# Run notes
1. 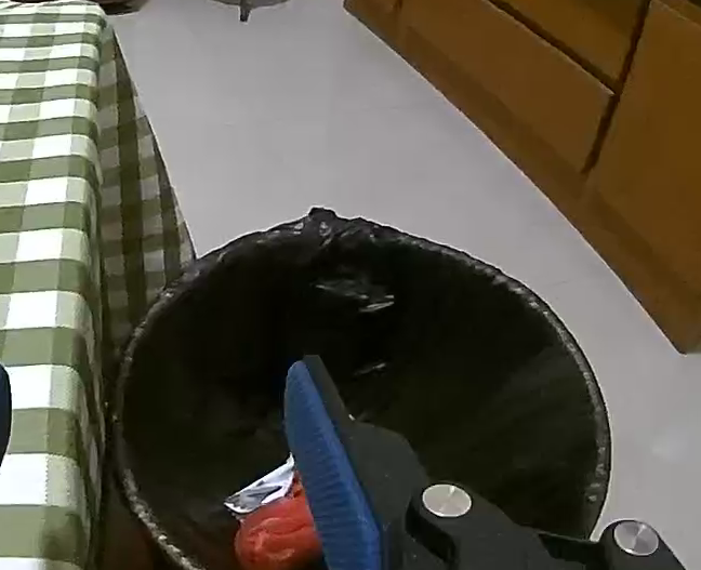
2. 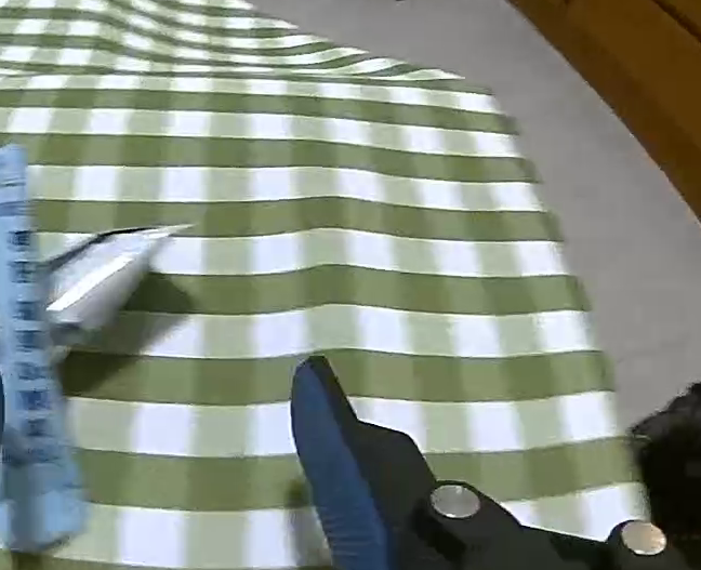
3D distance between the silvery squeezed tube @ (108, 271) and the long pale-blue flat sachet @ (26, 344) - 3 centimeters.
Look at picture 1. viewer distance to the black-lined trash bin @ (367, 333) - 38 centimeters.
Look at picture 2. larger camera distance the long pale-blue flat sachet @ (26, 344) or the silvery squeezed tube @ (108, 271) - The silvery squeezed tube.
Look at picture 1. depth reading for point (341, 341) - 38 centimeters.
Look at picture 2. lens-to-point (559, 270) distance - 21 centimeters.
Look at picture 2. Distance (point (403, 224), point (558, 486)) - 9 centimeters.
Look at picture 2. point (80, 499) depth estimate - 14 centimeters.
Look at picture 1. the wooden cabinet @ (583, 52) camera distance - 111 centimeters.
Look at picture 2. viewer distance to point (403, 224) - 21 centimeters.
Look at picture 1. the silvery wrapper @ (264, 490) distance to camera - 33 centimeters.
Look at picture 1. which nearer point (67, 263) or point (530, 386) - Point (67, 263).
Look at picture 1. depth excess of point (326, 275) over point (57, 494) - 22 centimeters.
